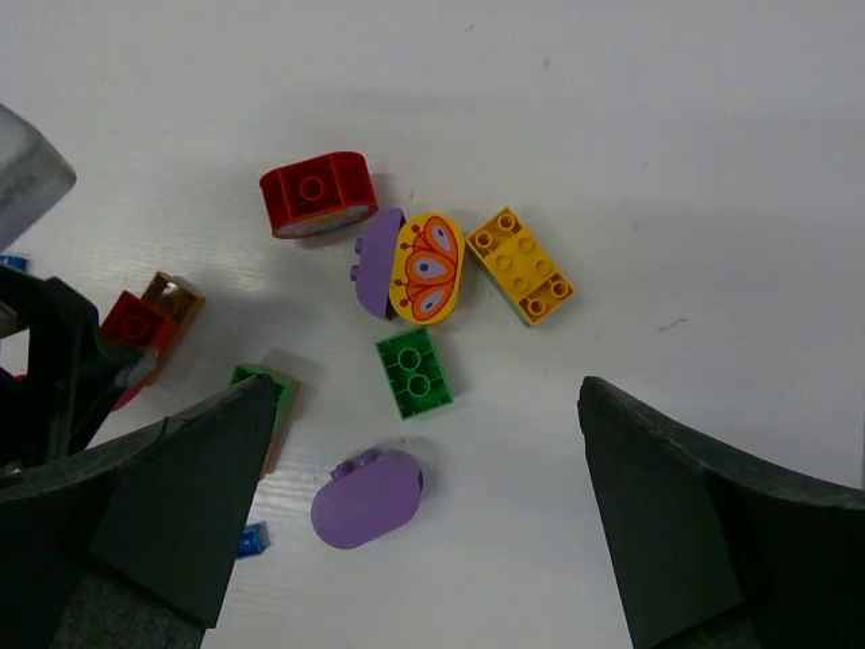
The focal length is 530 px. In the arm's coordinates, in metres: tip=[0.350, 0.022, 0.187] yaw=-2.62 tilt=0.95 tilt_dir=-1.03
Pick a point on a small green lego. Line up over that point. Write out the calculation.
Small green lego: pixel (410, 358)
Where the gripper would land: (445, 373)
Gap right in the image ≈ -0.021 m
Gap up in the image ≈ 0.010 m
Image right, in the arm's axes = (cos(yaw), sin(yaw)) = (cos(-2.62), sin(-2.62)) = (-0.867, -0.498)
Image up, in the arm's axes = (-sin(yaw), cos(yaw)) = (0.498, -0.867)
Move = gap right · image right + gap up · image up = -0.021 · (-0.867, -0.498) + 0.010 · (0.498, -0.867) = (0.023, 0.002) m
New position = tip + move = (0.350, 0.022) + (0.023, 0.002) = (0.373, 0.024) m
Distance to move = √(0.023² + 0.002²) = 0.023 m
Lined up before the move (within 0.02 m)? 0.023 ≥ 0.02, so no
